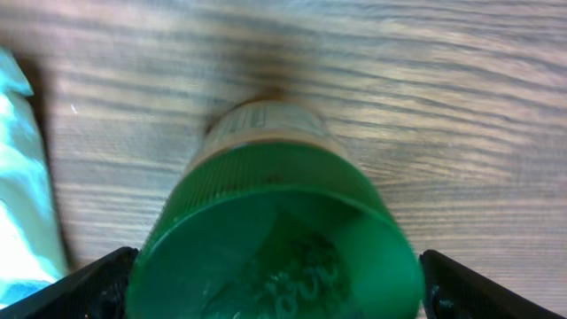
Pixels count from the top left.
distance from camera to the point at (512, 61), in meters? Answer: 0.128 m
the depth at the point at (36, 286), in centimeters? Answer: 14.4 cm
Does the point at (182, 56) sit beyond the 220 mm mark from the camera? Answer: no
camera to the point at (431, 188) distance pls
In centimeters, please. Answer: 15.0 cm
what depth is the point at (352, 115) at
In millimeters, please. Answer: 134 mm
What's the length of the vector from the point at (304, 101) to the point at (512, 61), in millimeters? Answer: 96 mm
